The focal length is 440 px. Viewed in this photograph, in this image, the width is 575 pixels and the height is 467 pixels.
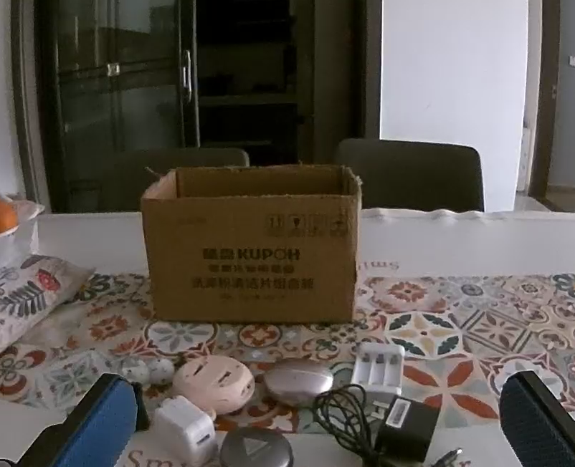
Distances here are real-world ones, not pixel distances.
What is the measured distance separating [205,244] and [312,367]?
0.168m

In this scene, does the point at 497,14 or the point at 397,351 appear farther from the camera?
the point at 497,14

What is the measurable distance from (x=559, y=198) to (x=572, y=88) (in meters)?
0.964

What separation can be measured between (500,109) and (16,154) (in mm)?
2072

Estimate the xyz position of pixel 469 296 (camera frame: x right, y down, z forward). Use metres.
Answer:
(0.235, 0.081, 0.533)

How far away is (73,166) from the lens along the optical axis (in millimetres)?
1850

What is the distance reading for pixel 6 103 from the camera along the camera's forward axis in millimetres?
1634

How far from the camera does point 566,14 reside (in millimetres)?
2848

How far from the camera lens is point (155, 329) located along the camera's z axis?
0.486 meters

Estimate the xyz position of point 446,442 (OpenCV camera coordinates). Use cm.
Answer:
(12.7, 16.9, 31.3)

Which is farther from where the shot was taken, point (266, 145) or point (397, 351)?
point (266, 145)

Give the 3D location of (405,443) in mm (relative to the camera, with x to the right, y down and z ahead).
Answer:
(84, 152, 288)

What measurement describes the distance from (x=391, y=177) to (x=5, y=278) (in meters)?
0.836

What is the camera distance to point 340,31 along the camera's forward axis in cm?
168.8

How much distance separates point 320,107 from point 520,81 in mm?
838

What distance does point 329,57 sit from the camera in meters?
1.733

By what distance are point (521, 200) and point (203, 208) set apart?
11.587ft

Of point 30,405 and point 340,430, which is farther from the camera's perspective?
point 30,405

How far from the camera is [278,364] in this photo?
38.4cm

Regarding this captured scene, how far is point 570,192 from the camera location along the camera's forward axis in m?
3.156

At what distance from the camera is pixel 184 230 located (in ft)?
1.459

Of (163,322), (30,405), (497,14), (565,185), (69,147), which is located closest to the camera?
(30,405)

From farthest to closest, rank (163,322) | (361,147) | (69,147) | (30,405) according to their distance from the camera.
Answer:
(69,147), (361,147), (163,322), (30,405)
